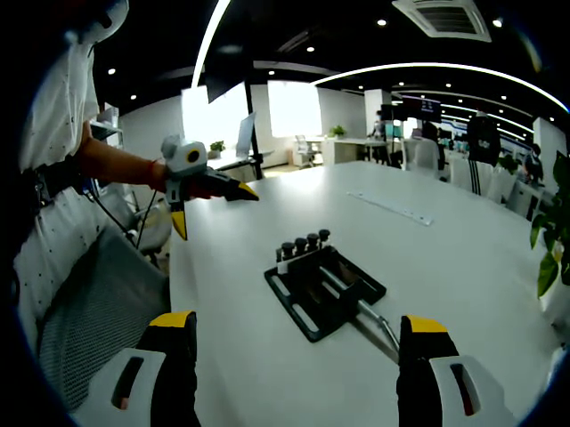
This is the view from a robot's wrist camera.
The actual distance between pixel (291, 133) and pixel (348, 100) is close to 246 centimetres.
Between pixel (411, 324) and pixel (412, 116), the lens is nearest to pixel (411, 324).
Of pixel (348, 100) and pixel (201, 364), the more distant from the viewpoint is pixel (348, 100).
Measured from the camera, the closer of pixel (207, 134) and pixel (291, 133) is pixel (207, 134).
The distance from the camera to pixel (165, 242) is 121 centimetres.
